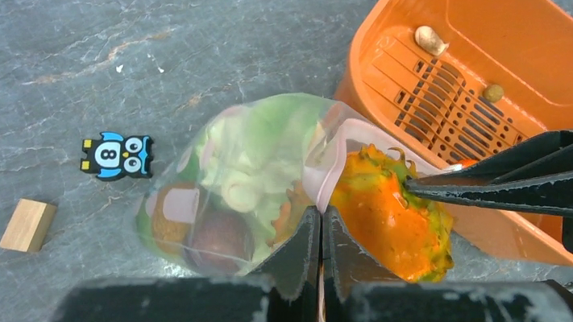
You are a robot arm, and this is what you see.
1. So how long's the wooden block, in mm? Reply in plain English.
The longest side of the wooden block is approximately 50 mm.
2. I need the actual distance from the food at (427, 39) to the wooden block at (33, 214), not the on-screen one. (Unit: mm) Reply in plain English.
The distance from the food at (427, 39) to the wooden block at (33, 214) is 529 mm.
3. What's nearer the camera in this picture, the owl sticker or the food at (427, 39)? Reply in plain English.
In the comparison between the owl sticker and the food at (427, 39), the closer to the camera is the owl sticker.
